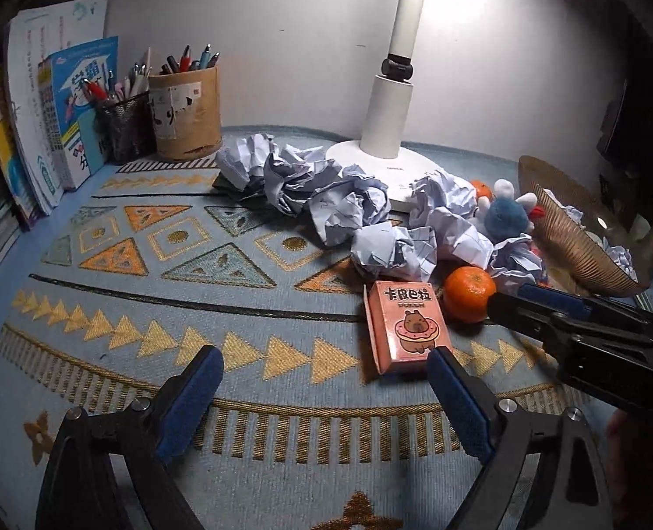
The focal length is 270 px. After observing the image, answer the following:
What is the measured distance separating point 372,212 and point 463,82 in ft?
1.010

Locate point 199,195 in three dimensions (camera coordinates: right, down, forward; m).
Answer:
(-0.128, -0.071, 0.245)

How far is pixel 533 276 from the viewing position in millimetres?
165

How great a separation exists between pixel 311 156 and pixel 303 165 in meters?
0.031

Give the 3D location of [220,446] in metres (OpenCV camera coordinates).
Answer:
(-0.053, 0.090, 0.104)

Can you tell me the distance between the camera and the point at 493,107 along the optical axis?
30.8cm

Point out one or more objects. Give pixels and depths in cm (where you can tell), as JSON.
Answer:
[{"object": "mesh pen cup", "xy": [125, 126]}, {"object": "pen holder", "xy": [186, 113], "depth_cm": 25.1}, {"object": "pink card box", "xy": [407, 327], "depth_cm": 14.4}, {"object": "orange", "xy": [469, 294], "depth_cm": 15.9}]

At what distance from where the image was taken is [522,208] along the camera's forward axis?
0.172m

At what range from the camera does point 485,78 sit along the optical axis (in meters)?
0.277

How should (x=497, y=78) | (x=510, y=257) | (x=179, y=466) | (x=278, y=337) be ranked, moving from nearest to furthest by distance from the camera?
(x=179, y=466), (x=278, y=337), (x=510, y=257), (x=497, y=78)

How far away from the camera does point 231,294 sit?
0.558 feet

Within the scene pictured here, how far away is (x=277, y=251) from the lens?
0.203 m

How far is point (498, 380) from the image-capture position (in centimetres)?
14.3

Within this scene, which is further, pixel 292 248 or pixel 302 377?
pixel 292 248

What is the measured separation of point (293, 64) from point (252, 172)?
0.210 meters

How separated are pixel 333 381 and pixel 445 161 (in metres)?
0.368

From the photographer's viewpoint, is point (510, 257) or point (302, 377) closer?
point (302, 377)

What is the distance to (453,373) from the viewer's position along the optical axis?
8.8 cm
